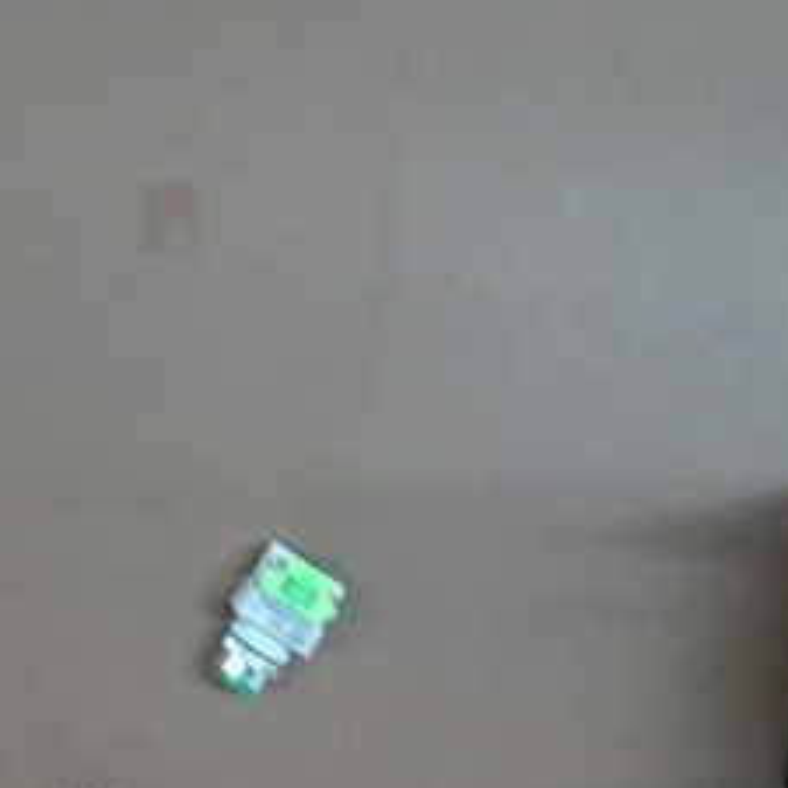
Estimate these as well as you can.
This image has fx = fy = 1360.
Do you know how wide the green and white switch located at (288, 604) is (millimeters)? Looks like 38 millimeters.
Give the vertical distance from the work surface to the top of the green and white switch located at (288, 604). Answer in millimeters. Its top is 29 millimeters up.
